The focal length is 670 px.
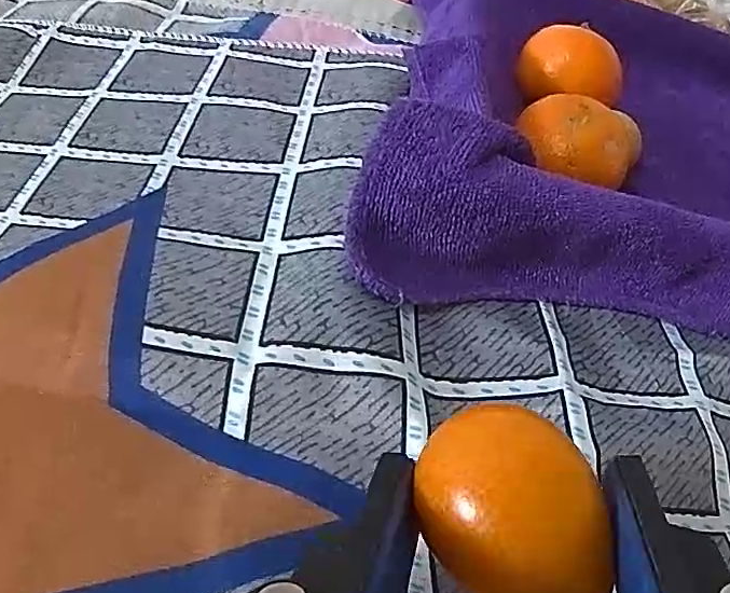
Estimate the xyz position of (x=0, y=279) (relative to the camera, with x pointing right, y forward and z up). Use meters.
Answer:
(-0.101, 0.163, 0.005)

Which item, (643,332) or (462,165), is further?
(643,332)

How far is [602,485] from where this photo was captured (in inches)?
4.18

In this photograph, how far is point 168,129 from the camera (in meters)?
0.225

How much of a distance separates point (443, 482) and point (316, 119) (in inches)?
6.53

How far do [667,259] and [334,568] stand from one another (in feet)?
0.443

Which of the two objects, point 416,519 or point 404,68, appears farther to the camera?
point 404,68

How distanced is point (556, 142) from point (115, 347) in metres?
0.144

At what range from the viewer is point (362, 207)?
0.566 feet

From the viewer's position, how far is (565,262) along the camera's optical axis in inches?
6.97

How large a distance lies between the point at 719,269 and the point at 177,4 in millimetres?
269

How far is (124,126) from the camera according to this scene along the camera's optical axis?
0.733 ft

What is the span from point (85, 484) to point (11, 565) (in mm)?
25

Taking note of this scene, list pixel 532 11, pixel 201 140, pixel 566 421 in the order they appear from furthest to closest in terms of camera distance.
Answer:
pixel 532 11, pixel 201 140, pixel 566 421

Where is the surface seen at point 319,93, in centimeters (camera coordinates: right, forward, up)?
(-2.0, 25.2, 7.9)

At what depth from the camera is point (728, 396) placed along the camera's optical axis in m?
0.174

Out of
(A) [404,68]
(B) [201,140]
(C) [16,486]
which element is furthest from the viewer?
(A) [404,68]

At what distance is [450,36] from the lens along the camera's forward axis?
247mm

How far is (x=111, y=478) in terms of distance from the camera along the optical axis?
131 mm

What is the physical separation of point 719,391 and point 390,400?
9.9 centimetres

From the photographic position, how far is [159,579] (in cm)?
11.7

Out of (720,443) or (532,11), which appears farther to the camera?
(532,11)

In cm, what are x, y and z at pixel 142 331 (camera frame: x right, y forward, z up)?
(-5.6, 15.9, -0.8)
